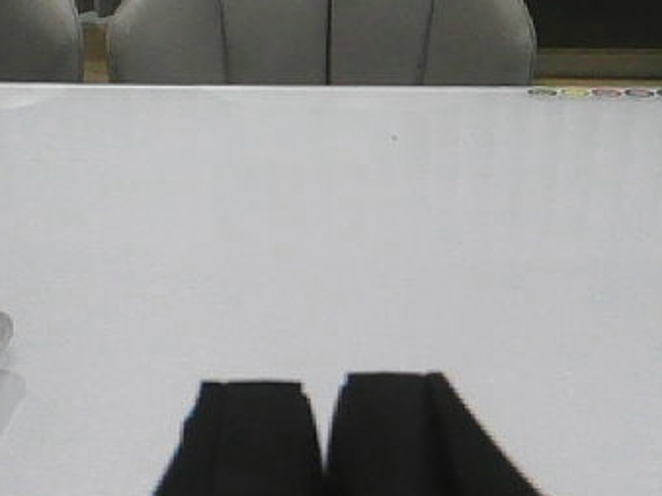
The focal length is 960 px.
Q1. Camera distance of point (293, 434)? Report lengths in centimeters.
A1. 10.3 cm

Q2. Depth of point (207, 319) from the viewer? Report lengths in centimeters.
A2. 51.0 cm

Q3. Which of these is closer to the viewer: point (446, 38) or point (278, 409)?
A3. Point (278, 409)

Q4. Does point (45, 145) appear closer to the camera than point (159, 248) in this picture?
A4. No

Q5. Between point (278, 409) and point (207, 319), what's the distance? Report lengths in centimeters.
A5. 40.6 cm

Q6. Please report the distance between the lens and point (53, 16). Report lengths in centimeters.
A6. 104.4 cm

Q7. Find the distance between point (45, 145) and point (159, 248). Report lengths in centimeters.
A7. 21.4 cm

